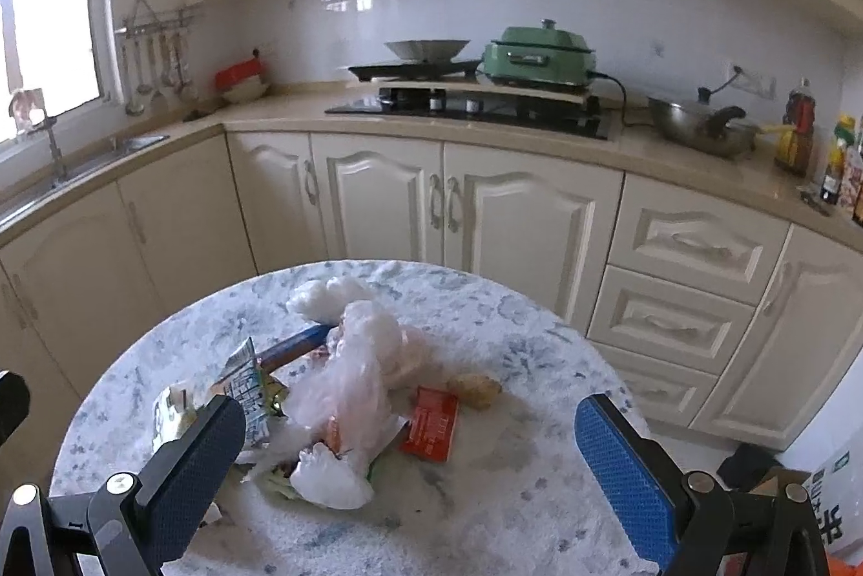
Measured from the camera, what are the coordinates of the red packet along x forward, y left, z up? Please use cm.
31.5, -2.1, -11.7
